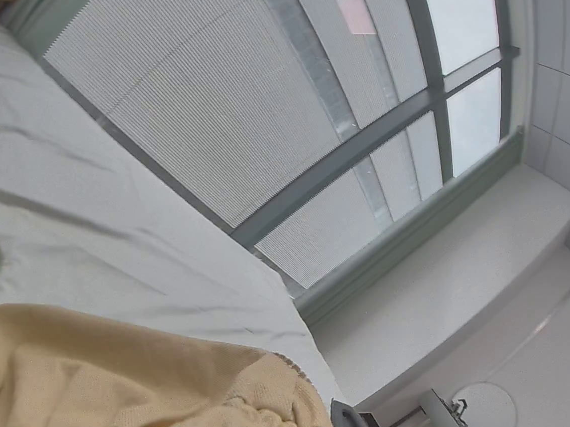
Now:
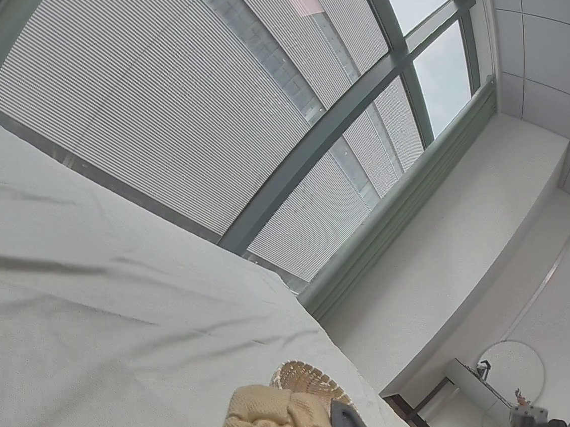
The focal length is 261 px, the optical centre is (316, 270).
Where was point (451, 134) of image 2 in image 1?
[472, 174]
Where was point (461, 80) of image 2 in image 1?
[491, 125]
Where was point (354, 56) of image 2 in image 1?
[397, 81]
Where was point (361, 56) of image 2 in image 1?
[402, 83]
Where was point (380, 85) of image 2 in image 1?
[414, 115]
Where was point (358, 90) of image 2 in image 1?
[393, 116]
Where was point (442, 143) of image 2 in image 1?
[462, 181]
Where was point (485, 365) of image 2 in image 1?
[462, 403]
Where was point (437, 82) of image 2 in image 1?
[469, 122]
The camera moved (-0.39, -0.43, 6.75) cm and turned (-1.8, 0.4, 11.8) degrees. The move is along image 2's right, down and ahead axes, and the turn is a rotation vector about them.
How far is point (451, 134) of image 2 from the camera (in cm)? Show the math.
In image 1: (472, 174)
Lens distortion: too large to triangulate
Estimated depth ≈ 183.3 cm
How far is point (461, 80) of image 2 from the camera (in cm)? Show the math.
In image 1: (491, 125)
Lens distortion: too large to triangulate
Estimated depth ≈ 177.1 cm
